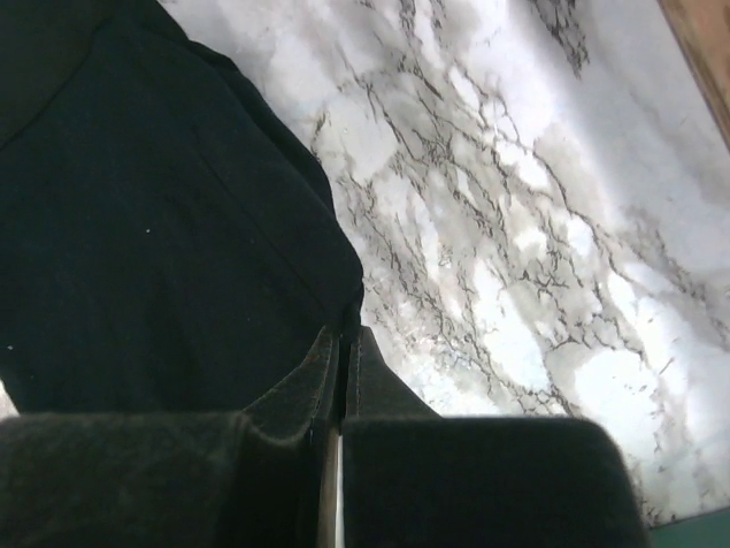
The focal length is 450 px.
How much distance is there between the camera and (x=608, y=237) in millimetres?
234

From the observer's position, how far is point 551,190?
0.23 meters

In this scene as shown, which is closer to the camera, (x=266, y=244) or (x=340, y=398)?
(x=340, y=398)

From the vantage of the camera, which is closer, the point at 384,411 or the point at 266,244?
the point at 384,411

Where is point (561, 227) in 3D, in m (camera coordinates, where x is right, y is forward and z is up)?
(0.102, 0.232, 0.024)

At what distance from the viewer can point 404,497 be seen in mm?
30

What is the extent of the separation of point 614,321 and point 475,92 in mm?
140

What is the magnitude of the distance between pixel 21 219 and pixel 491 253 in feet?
0.72

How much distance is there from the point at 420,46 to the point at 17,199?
0.653 feet

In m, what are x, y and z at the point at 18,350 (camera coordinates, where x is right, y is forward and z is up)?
(-0.155, 0.200, -0.034)

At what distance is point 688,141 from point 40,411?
0.35 meters

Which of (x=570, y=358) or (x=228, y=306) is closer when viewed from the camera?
(x=228, y=306)

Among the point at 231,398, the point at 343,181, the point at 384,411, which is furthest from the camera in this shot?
the point at 343,181

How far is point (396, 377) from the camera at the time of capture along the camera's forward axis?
0.10 m

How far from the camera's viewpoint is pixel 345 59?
0.22 metres

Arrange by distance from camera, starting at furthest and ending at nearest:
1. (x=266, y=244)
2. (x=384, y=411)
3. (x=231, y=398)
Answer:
(x=231, y=398) > (x=266, y=244) > (x=384, y=411)

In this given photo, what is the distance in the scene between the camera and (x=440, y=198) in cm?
22.8

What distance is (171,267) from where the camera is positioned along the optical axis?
0.20 m

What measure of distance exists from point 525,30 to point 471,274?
0.13m

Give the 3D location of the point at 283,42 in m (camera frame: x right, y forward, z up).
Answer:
(-0.040, 0.221, 0.114)

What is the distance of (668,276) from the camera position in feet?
0.78

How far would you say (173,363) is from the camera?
0.646 feet

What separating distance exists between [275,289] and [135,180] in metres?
0.08
